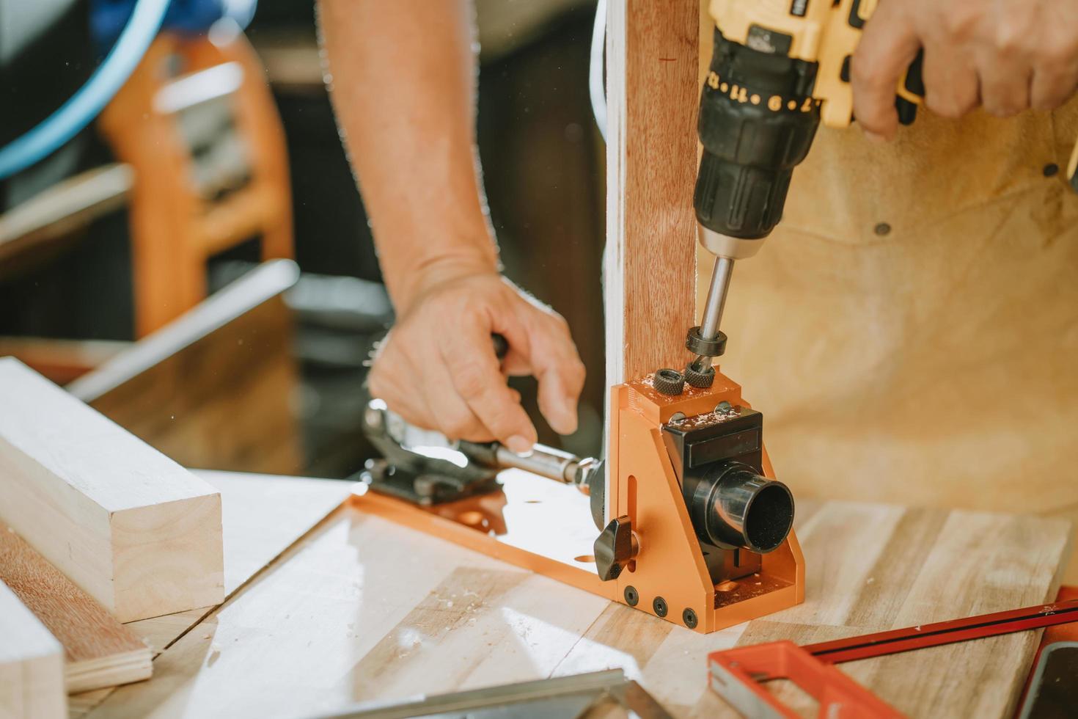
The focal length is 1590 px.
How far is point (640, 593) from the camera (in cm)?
75.9
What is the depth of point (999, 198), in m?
0.890
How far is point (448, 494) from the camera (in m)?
0.882
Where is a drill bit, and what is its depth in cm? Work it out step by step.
Position in the image: (713, 307)
Edges: (699, 370), (726, 257)
Apparent size = sqrt((726 - 699)^2 + (370 - 257)^2) = 116 px
Physical size: about 5.4 cm
Depth = focal length * physical size / apparent size = 1590 * 5.4 / 116 = 74.0 cm
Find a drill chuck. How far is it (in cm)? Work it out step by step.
Position in the image: (749, 140)
Edges: (730, 254), (766, 52)
Apparent size = sqrt((766 - 730)^2 + (254 - 52)^2) = 205 px
Physical size: about 8.9 cm
Depth = focal length * physical size / apparent size = 1590 * 8.9 / 205 = 69.0 cm
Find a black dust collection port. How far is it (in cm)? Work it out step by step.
Position in the image: (730, 488)
Edges: (706, 415), (754, 570)
Apparent size = sqrt((754 - 706)^2 + (570 - 415)^2) = 162 px
Physical size: about 7.5 cm
Depth = focal length * physical size / apparent size = 1590 * 7.5 / 162 = 73.6 cm
